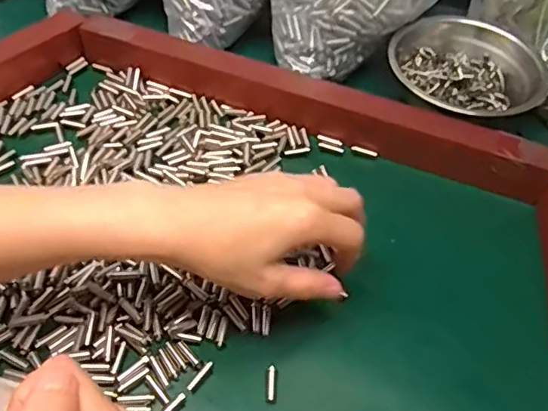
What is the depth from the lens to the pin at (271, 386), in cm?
32.3
